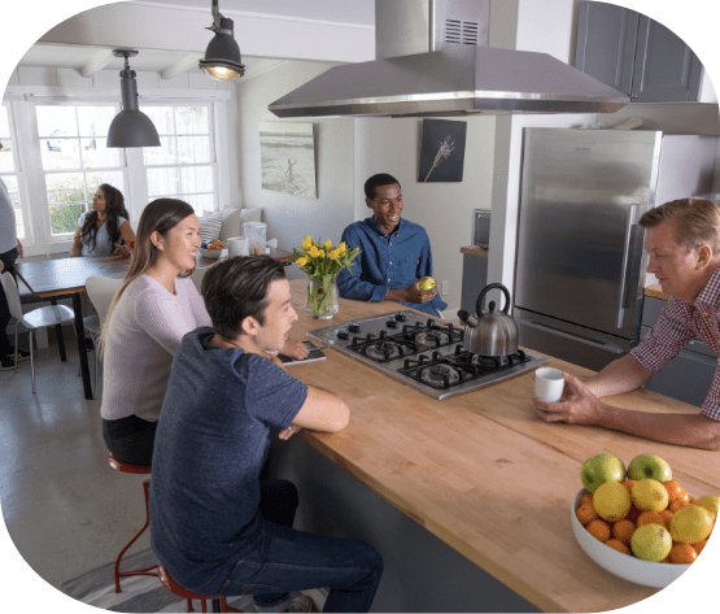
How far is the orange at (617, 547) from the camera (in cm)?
118.9
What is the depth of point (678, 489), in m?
1.245
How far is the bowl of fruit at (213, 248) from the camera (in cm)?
502.7
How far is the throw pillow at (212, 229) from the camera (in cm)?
698.8
